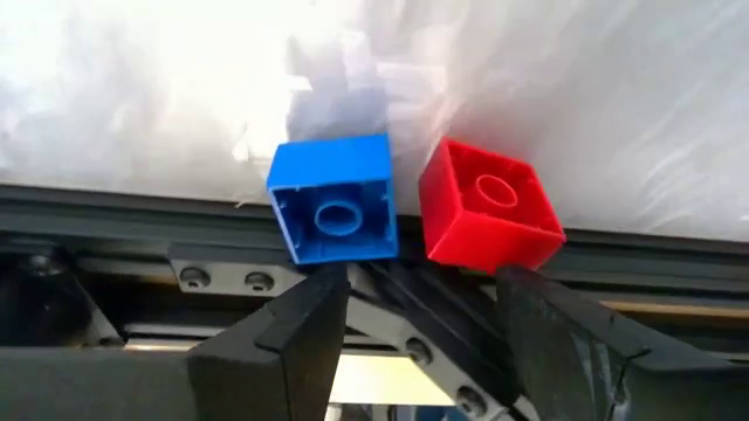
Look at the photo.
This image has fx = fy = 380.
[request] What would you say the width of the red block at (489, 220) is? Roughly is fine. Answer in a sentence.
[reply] The width across the red block at (489, 220) works out to 40 mm.
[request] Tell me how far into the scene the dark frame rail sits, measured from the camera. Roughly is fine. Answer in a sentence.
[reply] Along the camera's viewing axis, the dark frame rail is 114 mm out.
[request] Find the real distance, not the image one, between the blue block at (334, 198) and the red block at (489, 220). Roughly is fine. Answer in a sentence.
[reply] The straight-line distance between the blue block at (334, 198) and the red block at (489, 220) is 37 mm.
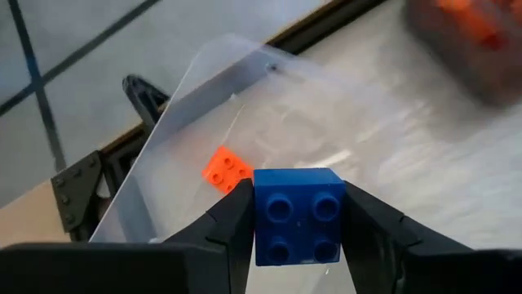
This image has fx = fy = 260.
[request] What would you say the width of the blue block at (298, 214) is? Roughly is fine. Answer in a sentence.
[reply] The width across the blue block at (298, 214) works out to 29 mm.
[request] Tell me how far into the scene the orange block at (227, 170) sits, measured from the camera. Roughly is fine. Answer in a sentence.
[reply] Along the camera's viewing axis, the orange block at (227, 170) is 214 mm out.
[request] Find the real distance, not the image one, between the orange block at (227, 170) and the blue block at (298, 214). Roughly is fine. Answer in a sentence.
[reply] The straight-line distance between the orange block at (227, 170) and the blue block at (298, 214) is 131 mm.
